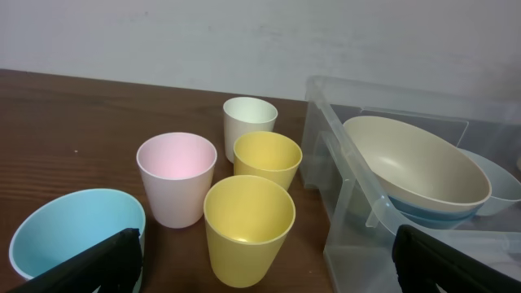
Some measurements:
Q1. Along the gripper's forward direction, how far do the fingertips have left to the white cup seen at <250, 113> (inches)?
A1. 11.9 in.

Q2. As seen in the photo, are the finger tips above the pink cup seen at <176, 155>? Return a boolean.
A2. False.

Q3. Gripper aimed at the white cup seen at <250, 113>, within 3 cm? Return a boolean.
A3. False

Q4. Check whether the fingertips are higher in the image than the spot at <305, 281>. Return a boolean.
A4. True.

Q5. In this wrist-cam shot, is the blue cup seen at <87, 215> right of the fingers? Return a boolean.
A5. False

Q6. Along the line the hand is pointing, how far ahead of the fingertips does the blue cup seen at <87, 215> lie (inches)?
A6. 3.6 in.

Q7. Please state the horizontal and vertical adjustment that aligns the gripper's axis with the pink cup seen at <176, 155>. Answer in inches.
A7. Left: 3.8 in, down: 2.6 in.

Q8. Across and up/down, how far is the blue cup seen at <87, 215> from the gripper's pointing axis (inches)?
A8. Left: 5.5 in, down: 2.7 in.

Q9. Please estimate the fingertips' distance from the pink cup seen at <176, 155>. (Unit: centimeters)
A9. 22.2 cm.

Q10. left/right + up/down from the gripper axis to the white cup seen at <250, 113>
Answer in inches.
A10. Left: 0.7 in, down: 2.2 in.

